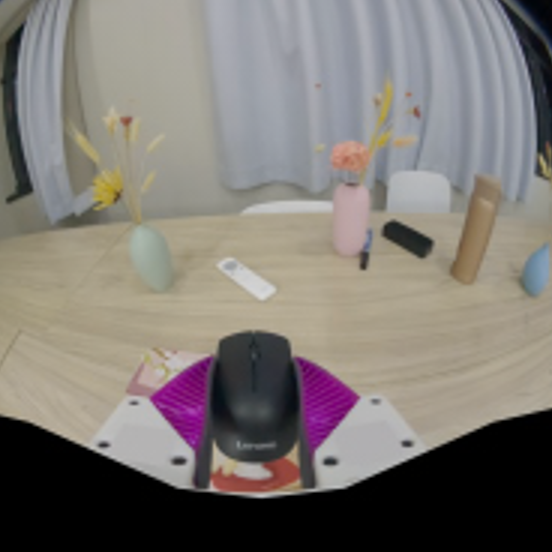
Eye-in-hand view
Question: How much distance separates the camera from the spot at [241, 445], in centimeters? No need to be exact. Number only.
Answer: 10

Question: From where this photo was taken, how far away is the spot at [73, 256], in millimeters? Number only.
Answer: 598

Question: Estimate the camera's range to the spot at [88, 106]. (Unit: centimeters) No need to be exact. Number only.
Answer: 78

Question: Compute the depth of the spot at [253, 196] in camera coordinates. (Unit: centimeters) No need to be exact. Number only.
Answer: 110

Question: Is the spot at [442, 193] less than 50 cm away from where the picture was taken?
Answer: no

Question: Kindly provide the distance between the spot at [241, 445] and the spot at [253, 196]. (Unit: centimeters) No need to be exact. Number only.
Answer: 109

